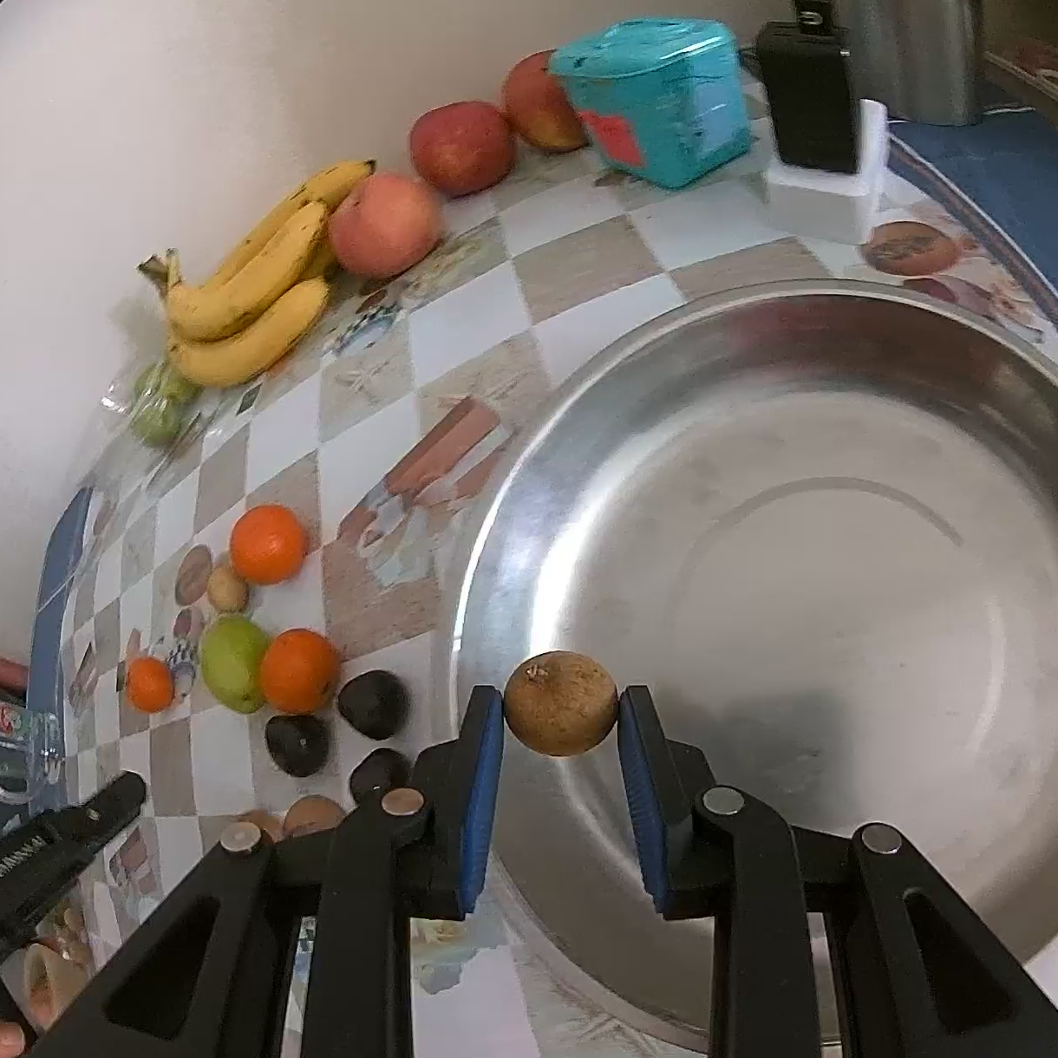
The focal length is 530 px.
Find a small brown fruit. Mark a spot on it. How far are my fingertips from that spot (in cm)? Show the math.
Where the fingertips would meet: at (559, 712), depth ~ 12.9 cm
Small brown fruit: at (558, 703), depth ~ 11.3 cm
Forward = object depth - fingertip depth = 11.3 - 12.9 = -1.6 cm
Right of the fingertips ~ 0.0 cm
Down from the fingertips ~ -0.6 cm
Straight-line distance = sqrt(forward**2 + right**2 + down**2) = sqrt((-1.6)**2 + 0.0**2 + (-0.6)**2) = 1.7 cm
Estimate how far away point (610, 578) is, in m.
0.18
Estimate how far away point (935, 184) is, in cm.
16.6
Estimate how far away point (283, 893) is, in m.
0.06
